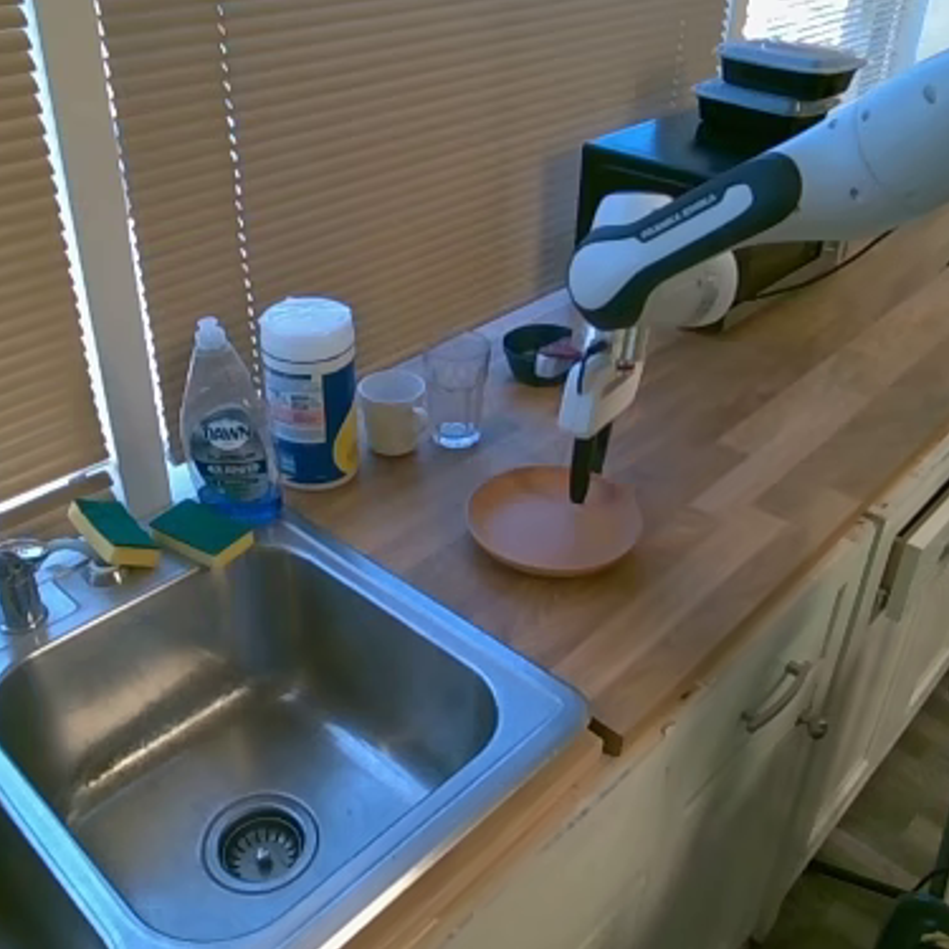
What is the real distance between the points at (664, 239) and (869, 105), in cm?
19.2
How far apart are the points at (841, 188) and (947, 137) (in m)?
0.086
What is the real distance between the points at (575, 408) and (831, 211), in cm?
33.2
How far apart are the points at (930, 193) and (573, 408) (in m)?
0.398
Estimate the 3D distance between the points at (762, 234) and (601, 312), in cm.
16.9
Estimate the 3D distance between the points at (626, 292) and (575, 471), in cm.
27.0
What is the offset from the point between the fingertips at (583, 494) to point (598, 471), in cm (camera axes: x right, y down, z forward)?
2.0, -2.6, 1.2
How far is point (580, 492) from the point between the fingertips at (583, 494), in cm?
3.7
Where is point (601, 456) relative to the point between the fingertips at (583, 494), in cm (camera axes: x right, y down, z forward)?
2.2, -4.4, 0.6
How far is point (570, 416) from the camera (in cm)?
107.1
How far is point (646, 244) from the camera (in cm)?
92.4
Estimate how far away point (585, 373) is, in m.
1.062
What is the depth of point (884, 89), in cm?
78.6
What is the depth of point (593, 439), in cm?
112.6
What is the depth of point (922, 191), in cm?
78.0
